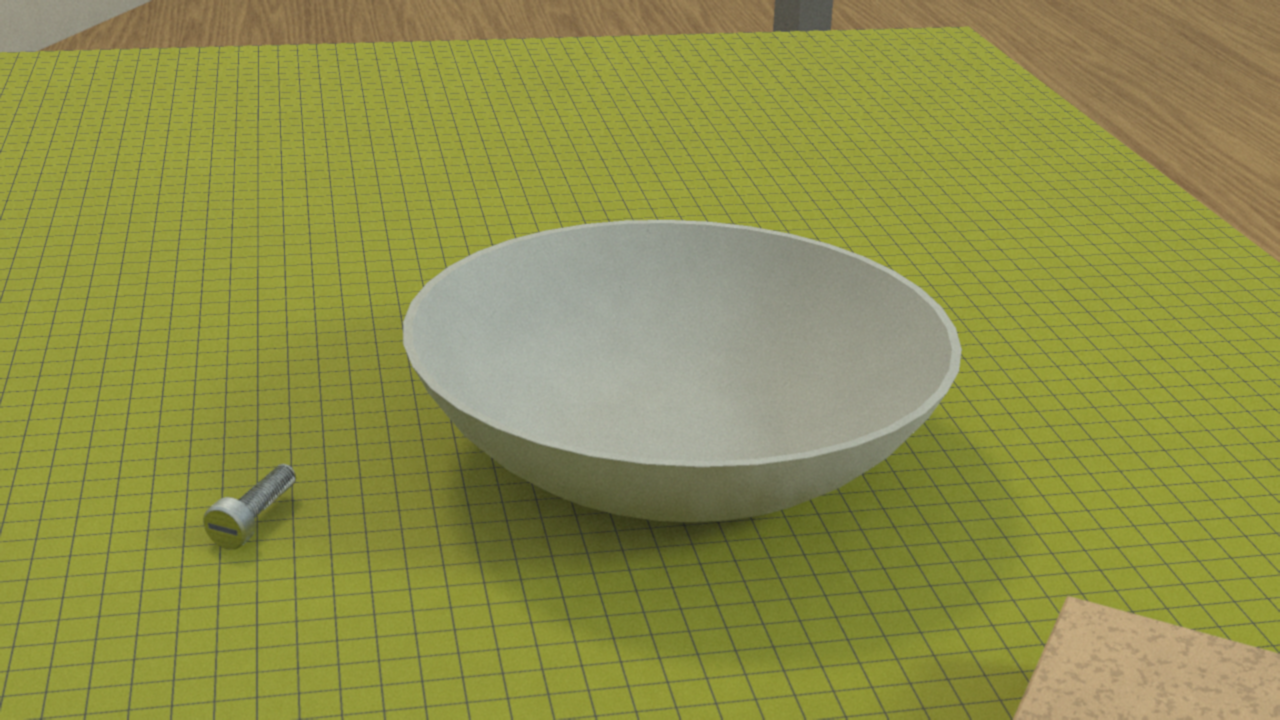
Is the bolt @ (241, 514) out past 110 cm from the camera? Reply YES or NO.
NO
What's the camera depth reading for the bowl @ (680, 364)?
About 62.1 cm
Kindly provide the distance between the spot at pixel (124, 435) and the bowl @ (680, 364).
About 19.8 cm
